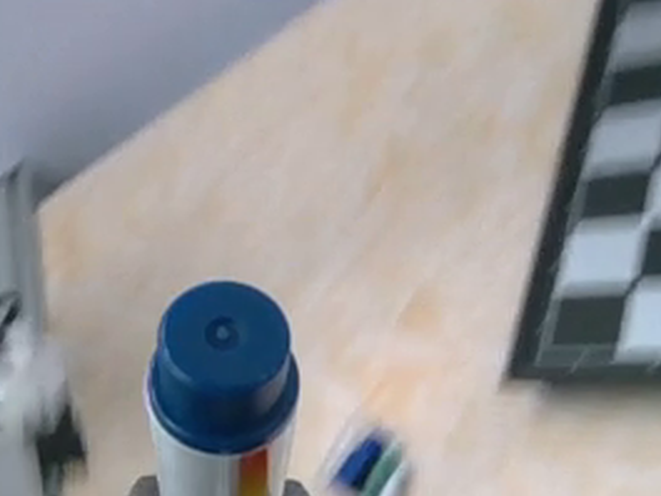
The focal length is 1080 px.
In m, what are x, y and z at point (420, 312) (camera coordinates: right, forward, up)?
(0.047, 0.575, -0.035)

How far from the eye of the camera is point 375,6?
0.773 meters

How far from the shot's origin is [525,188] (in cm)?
59.4

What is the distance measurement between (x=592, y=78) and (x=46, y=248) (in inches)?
16.76

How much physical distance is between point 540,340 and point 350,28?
1.135 ft

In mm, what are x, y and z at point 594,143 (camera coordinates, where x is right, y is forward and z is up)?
(131, 557, 51)

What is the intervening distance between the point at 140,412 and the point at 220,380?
22.42 inches

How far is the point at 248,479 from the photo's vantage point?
0.098 meters

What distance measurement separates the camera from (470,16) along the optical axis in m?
0.711

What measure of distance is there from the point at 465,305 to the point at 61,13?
438 mm

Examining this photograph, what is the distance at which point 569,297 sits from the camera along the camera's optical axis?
0.505m

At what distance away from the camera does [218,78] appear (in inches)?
32.45

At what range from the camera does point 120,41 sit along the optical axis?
858mm

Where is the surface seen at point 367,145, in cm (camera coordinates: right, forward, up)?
(2.2, 68.4, 6.2)

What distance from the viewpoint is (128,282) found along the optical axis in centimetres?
72.9

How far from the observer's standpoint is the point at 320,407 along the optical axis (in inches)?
22.39

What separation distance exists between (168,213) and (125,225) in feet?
0.129
